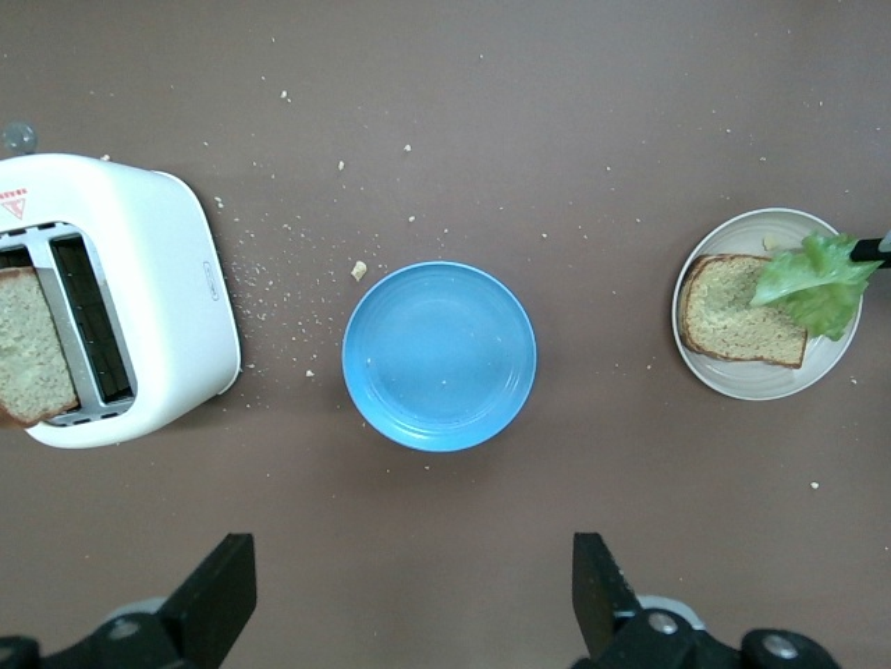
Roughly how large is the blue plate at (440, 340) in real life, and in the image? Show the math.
True size ≈ 19.6 cm
Edges: (343, 356), (535, 356)
Apparent size = 535 − 343 = 192 px
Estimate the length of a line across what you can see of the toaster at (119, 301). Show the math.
True size ≈ 21.1 cm
Edges: (95, 159), (142, 435)
Apparent size = √((142 − 95)² + (435 − 159)²) = 280 px
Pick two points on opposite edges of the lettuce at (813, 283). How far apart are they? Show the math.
True size ≈ 9.2 cm
Edges: (794, 320), (840, 234)
Apparent size = √((840 − 794)² + (320 − 234)²) = 98 px
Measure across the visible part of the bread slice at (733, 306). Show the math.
True size ≈ 11.1 cm
Edges: (679, 300), (785, 313)
Apparent size = √((785 − 679)² + (313 − 300)²) = 107 px
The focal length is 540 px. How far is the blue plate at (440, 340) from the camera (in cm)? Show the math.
Depth = focal length × true size / apparent size = 540 × 19.6 / 192 = 55.1 cm
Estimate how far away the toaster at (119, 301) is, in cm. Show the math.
Depth = focal length × true size / apparent size = 540 × 21.1 / 280 = 40.7 cm
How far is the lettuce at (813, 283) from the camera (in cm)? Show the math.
Depth = focal length × true size / apparent size = 540 × 9.2 / 98 = 50.7 cm
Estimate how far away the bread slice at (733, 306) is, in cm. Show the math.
Depth = focal length × true size / apparent size = 540 × 11.1 / 107 = 56.0 cm
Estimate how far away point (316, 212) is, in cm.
54.5
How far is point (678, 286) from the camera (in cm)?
54.9
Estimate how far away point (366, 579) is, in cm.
61.4
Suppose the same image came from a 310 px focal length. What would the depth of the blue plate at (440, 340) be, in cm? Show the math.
Depth = focal length × true size / apparent size = 310 × 19.6 / 192 = 31.6 cm
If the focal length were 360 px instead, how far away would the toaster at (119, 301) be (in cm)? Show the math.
Depth = focal length × true size / apparent size = 360 × 21.1 / 280 = 27.1 cm
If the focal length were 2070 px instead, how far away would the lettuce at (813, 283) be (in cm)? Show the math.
Depth = focal length × true size / apparent size = 2070 × 9.2 / 98 = 194.3 cm
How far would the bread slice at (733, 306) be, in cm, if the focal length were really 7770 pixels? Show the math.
Depth = focal length × true size / apparent size = 7770 × 11.1 / 107 = 806.0 cm
